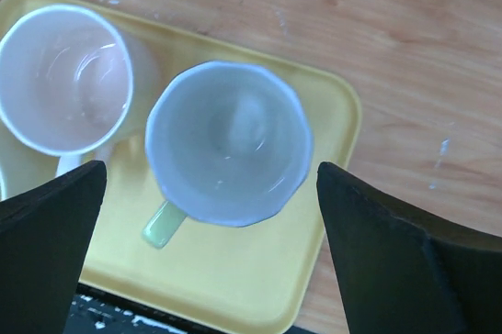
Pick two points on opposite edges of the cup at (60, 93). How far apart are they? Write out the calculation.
Physical size ≈ 8.9 cm
Edge pixels: (17, 137), (123, 31)
Size in pixels = √((123 − 17)² + (137 − 31)²) = 150 px
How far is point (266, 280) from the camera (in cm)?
29.2
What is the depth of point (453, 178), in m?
0.279
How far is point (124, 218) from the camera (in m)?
0.300
